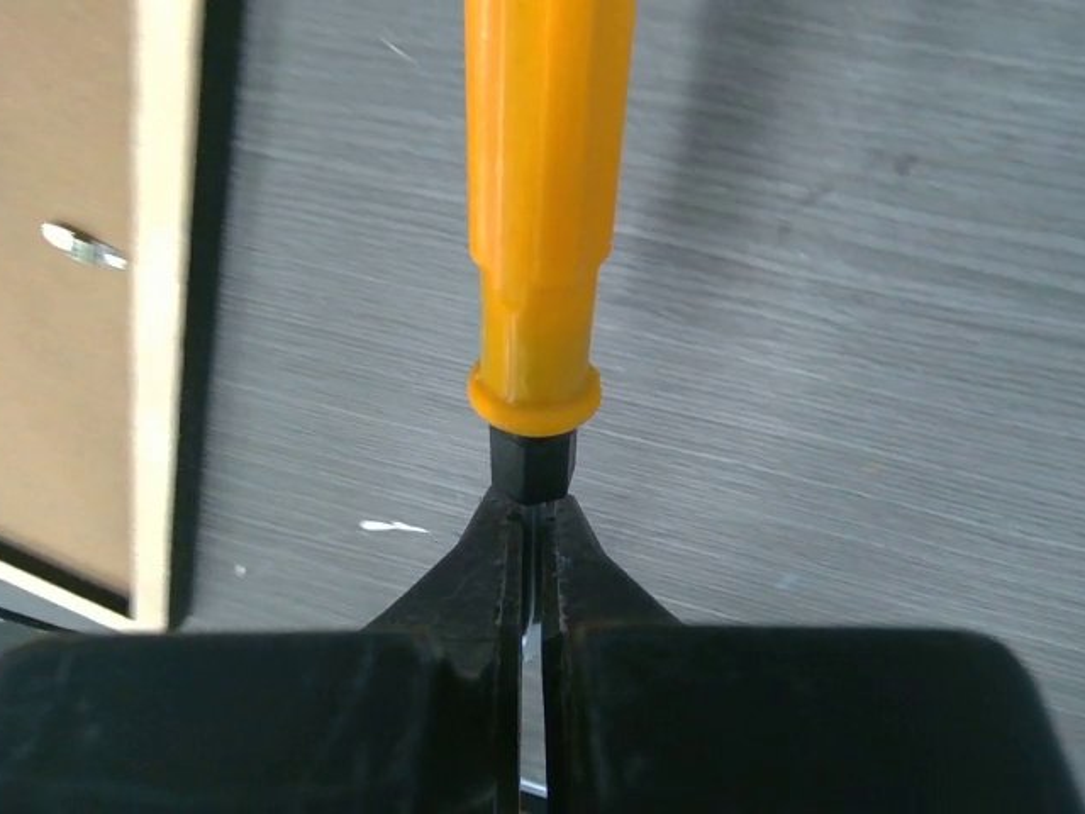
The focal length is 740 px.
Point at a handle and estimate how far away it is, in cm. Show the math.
Location: (545, 204)
Edges: (470, 252), (609, 252)
Span in pixels = 609 − 470 = 139 px
Physical span ≈ 1.6 cm
Depth = focal length × physical span / span in pixels = 740 × 1.6 / 139 = 8.5 cm
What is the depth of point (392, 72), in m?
0.176
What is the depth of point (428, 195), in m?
0.193
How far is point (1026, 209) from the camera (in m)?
0.161
